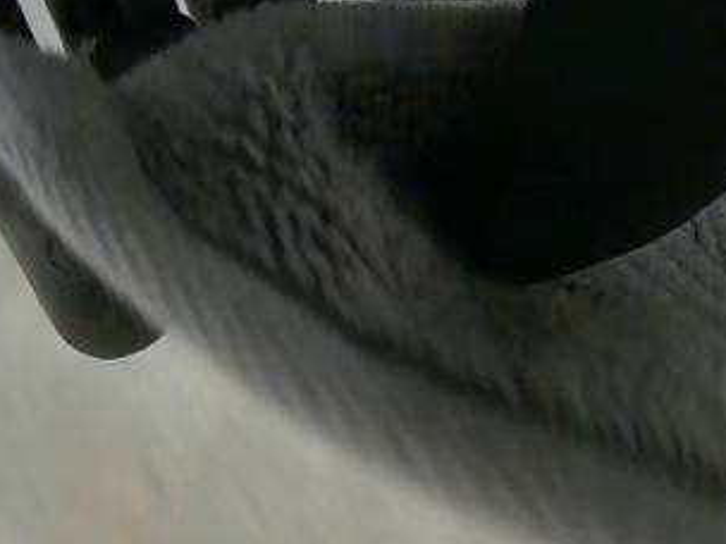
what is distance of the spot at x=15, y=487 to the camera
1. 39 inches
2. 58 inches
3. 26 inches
3.
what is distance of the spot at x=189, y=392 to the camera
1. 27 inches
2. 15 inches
1.
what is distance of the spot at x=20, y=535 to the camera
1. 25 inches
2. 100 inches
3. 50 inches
1.
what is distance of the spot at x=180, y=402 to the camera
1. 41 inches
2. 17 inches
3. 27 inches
3.
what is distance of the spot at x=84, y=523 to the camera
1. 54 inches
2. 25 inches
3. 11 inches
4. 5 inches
2.
